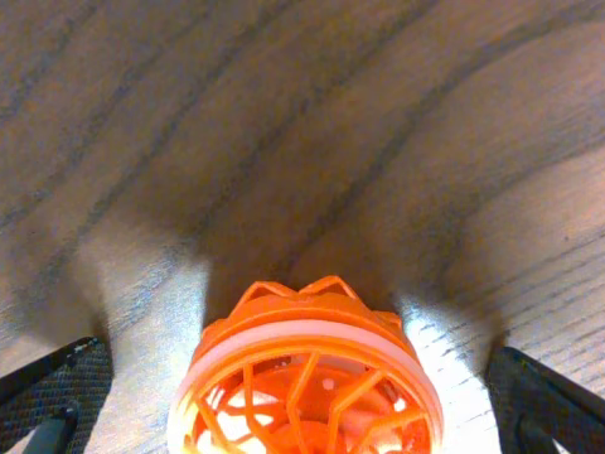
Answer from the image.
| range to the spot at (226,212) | 0.085 m |
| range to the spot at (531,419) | 0.080 m |
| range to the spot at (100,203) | 0.084 m |
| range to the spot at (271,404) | 0.072 m |
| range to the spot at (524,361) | 0.084 m |
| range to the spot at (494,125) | 0.079 m |
